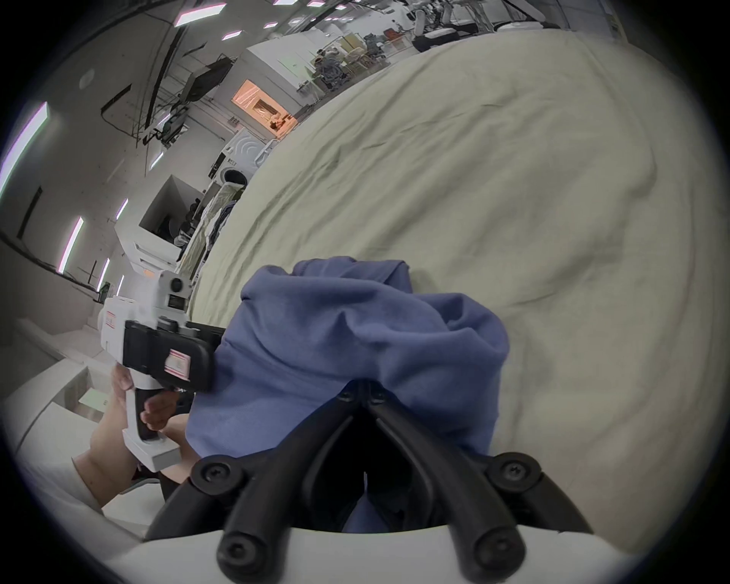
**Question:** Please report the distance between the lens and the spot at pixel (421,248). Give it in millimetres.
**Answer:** 130mm

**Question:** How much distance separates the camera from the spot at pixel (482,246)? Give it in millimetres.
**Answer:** 106mm

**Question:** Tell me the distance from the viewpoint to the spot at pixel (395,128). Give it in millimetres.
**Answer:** 221mm

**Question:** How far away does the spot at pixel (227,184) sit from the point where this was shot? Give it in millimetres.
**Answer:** 1604mm

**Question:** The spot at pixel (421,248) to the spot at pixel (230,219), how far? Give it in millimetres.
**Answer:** 923mm

